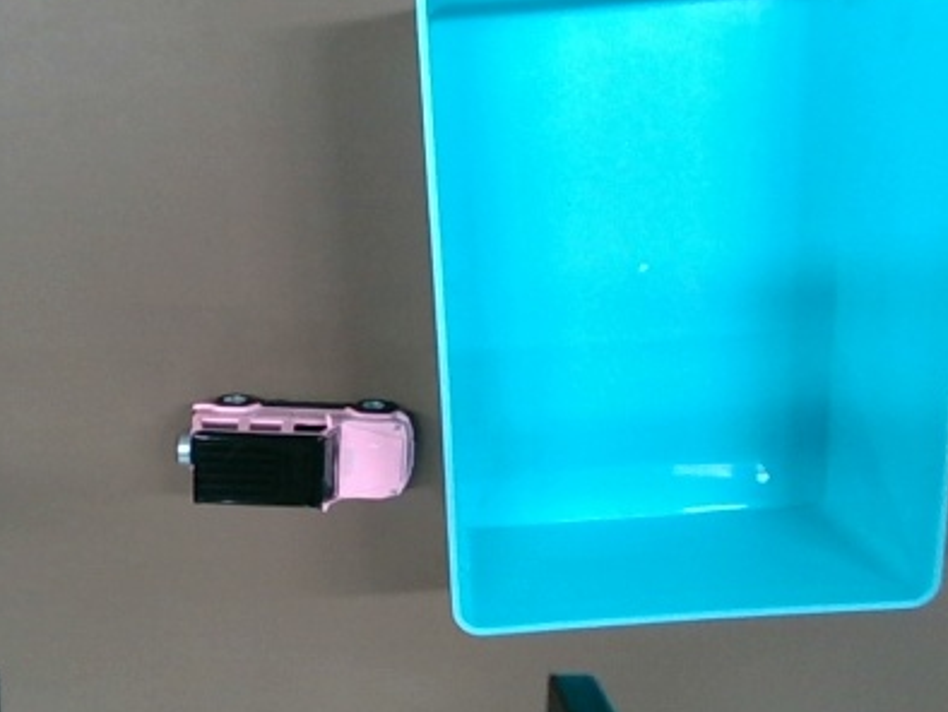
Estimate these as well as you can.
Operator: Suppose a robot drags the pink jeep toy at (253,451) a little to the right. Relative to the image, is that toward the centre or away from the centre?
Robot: toward the centre
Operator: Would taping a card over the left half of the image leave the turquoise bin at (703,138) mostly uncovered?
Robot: yes
